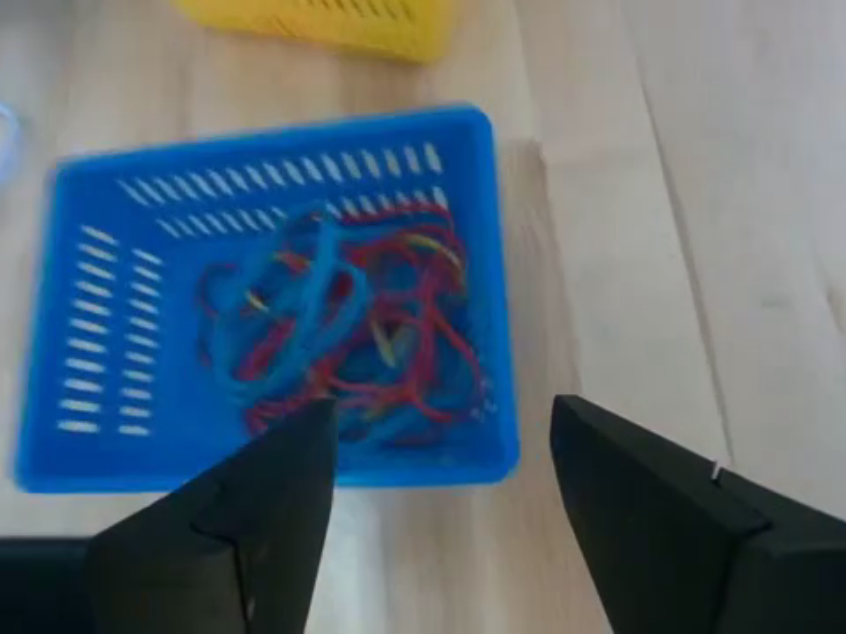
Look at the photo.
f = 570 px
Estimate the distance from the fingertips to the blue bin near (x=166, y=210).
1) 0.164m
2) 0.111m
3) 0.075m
1
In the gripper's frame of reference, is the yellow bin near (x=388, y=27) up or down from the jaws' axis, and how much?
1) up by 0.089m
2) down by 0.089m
1
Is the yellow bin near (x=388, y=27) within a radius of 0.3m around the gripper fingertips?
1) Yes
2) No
1
